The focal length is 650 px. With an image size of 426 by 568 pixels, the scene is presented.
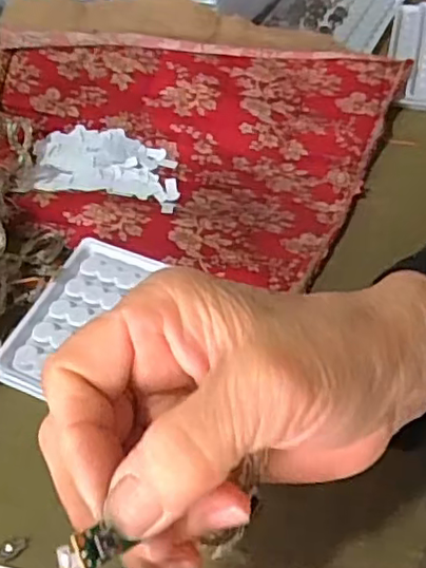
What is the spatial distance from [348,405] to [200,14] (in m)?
0.370

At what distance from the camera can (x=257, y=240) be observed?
0.387m

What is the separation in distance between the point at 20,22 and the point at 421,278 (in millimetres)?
359

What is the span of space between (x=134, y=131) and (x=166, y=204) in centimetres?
7.1

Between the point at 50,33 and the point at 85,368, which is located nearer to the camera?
the point at 85,368

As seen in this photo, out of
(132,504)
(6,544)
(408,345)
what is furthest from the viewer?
(6,544)

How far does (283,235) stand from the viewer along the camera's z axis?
0.388m

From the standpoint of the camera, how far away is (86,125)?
0.449 metres

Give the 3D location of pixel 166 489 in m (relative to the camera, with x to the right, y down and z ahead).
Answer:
(-0.012, 0.053, 0.171)

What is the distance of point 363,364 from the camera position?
0.192m

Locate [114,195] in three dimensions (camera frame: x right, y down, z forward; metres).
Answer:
(-0.062, -0.056, 0.405)

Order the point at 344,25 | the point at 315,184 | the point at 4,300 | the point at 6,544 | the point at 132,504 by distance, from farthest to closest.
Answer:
the point at 344,25
the point at 315,184
the point at 4,300
the point at 6,544
the point at 132,504

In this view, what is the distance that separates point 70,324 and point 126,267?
0.047 metres

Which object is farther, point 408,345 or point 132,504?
point 408,345

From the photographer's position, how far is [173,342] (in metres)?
0.191

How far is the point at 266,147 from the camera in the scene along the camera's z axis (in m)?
0.432

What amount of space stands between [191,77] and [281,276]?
168mm

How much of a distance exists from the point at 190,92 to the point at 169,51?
0.037 metres

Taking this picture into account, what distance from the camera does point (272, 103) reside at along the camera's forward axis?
44.3 cm

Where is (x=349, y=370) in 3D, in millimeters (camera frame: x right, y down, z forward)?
(37, 23, 187)

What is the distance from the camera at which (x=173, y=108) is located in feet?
1.460

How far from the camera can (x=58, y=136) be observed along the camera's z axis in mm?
447

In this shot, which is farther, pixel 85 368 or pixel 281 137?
pixel 281 137
